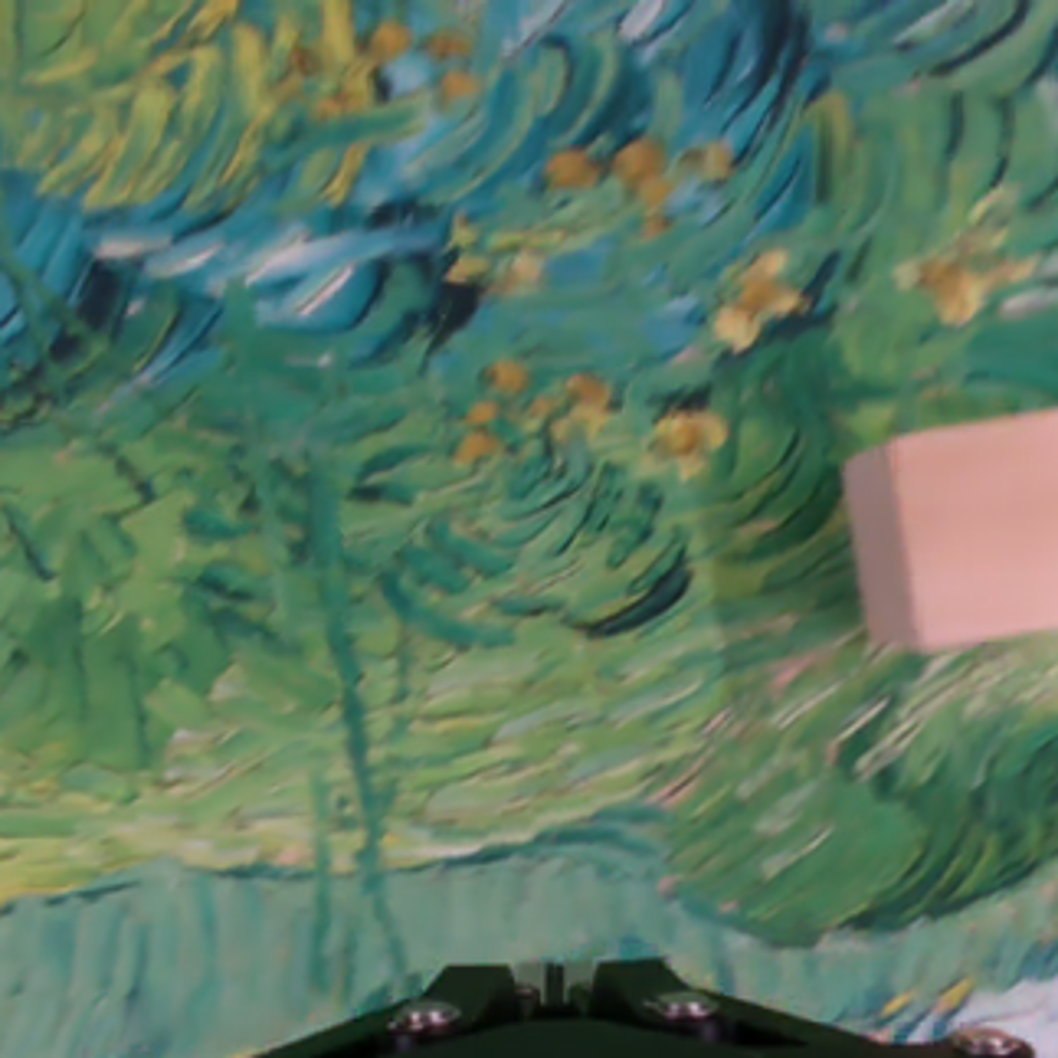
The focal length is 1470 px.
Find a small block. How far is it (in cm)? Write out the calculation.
Pixel: (987, 502)
Opposite edges: (973, 422), (1009, 635)
Size in the image = √((1009 - 973)² + (635 - 422)²) = 216 px
Physical size ≈ 5.9 cm
Distance from the camera = focal length × physical size / size in the image = 1470 × 5.9 / 216 = 40.2 cm
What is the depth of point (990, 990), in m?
0.463
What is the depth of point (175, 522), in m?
0.454
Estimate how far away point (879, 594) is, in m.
0.441
